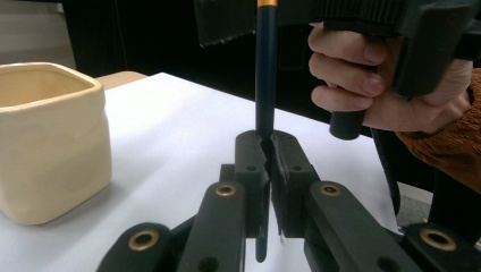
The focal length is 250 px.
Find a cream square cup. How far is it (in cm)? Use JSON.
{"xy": [56, 160], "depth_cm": 18.4}
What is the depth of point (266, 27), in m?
0.082
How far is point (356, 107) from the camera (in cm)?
17.3
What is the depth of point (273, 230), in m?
0.247
